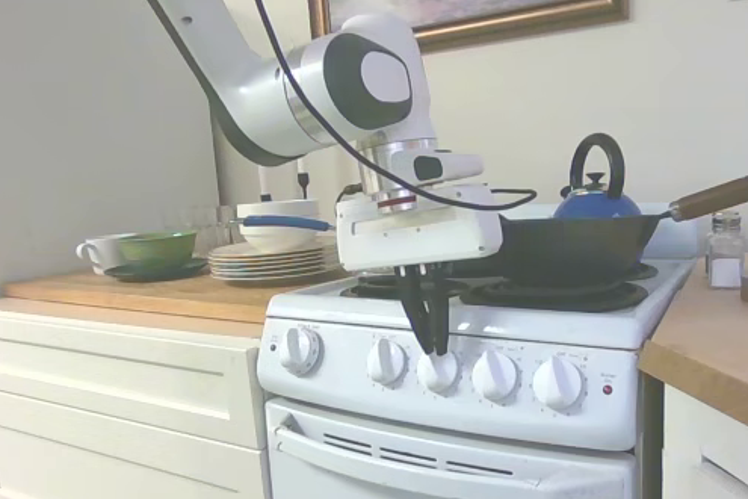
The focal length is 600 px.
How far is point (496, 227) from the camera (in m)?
0.589
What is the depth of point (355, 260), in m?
0.669
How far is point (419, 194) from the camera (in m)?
0.592
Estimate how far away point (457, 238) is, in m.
0.587
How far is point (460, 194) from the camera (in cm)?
57.0
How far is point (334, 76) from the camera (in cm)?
49.9
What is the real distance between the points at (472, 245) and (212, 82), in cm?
28.2
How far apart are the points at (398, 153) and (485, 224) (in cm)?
11.2
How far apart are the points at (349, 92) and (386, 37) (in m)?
0.106
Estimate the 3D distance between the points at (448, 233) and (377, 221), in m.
0.095
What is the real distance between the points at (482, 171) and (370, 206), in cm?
12.8
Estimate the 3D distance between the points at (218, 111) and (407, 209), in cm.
20.1
